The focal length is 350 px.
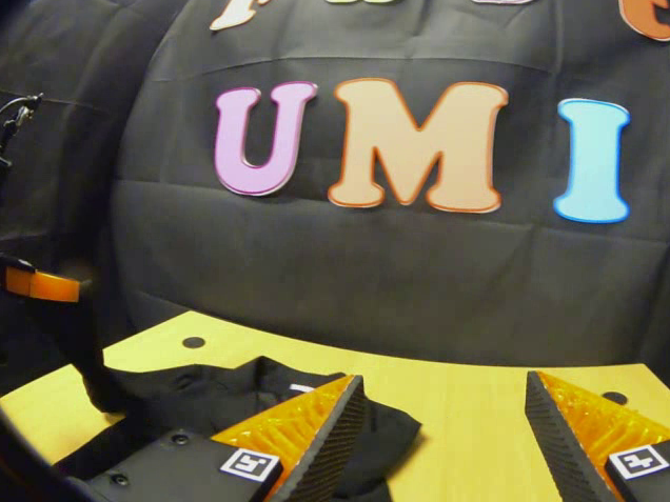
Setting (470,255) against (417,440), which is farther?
(470,255)

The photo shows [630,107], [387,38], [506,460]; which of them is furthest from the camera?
[387,38]

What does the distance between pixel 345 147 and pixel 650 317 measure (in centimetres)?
80.5

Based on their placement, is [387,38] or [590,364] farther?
[387,38]

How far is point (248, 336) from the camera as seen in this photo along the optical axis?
756mm

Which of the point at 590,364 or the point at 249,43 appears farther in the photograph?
the point at 249,43

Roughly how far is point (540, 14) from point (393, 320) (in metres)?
0.881

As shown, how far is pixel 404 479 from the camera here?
330 mm

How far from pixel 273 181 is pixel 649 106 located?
88.4 centimetres

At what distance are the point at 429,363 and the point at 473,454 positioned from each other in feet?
0.942

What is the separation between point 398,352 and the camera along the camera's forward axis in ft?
2.386

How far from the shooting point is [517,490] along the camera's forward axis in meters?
0.273

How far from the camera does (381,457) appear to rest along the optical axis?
1.181 ft

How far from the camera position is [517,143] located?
587mm

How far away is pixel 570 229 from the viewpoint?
56.4cm

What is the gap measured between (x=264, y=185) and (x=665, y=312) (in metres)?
0.990

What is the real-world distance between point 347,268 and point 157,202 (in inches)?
25.73

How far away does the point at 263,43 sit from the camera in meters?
0.788

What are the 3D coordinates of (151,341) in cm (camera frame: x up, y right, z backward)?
(-21.5, -43.1, -67.2)

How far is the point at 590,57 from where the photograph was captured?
49.3 centimetres

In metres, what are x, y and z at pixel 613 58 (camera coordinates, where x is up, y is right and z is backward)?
(0.511, 0.566, -0.470)

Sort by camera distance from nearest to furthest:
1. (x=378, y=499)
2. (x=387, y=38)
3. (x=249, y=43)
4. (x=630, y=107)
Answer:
(x=378, y=499) < (x=630, y=107) < (x=387, y=38) < (x=249, y=43)

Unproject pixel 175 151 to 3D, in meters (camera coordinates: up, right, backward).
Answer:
(0.325, -0.498, -0.920)
